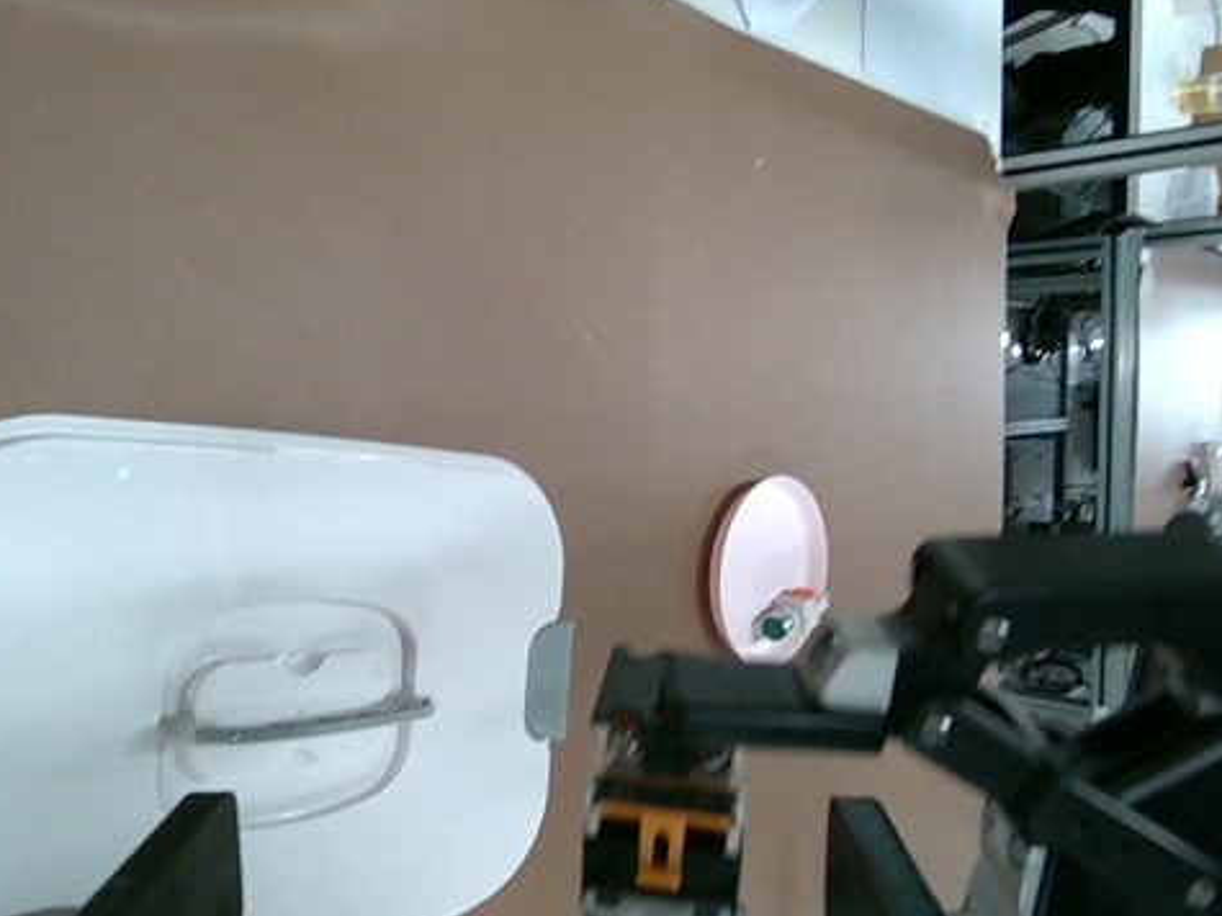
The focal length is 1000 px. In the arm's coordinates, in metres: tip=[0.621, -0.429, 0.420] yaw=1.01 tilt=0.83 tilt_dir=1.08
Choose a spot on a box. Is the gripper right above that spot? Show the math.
Box: at (70, 590)
Spot straight below the gripper: (3, 642)
Offset right in the image: about 0.023 m
Offset up in the image: about 0.016 m
Image right, in the arm's axes = (cos(yaw), sin(yaw)) = (cos(1.01), sin(1.01)) = (0.532, 0.847)
Image up, in the arm's axes = (-sin(yaw), cos(yaw)) = (-0.847, 0.532)
Move = offset right * image right + offset up * image up = 0.023 * (0.532, 0.847) + 0.016 * (-0.847, 0.532) = (-0.001, 0.028) m
New position = tip + move = (0.621, -0.429) + (-0.001, 0.028) = (0.620, -0.401) m
Length of the move = sqrt((-0.001)^2 + 0.028^2) = 0.028 m
Lined up (within 0.02 m)? 0.028 >= 0.02, so no
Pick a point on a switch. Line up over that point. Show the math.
Switch: at (665, 837)
Spot straight below the gripper: (3, 642)
Offset right in the image: about 0.101 m
Offset up in the image: about -0.042 m
Image right, in the arm's axes = (cos(yaw), sin(yaw)) = (cos(1.01), sin(1.01)) = (0.532, 0.847)
Image up, in the arm's axes = (-sin(yaw), cos(yaw)) = (-0.847, 0.532)
Move = offset right * image right + offset up * image up = 0.101 * (0.532, 0.847) + (-0.042) * (-0.847, 0.532) = (0.089, 0.063) m
New position = tip + move = (0.621, -0.429) + (0.089, 0.063) = (0.710, -0.366) m
Length of the move = sqrt(0.089^2 + 0.063^2) = 0.109 m
Lined up before moving (within 0.02 m)? 0.109 >= 0.02, so no
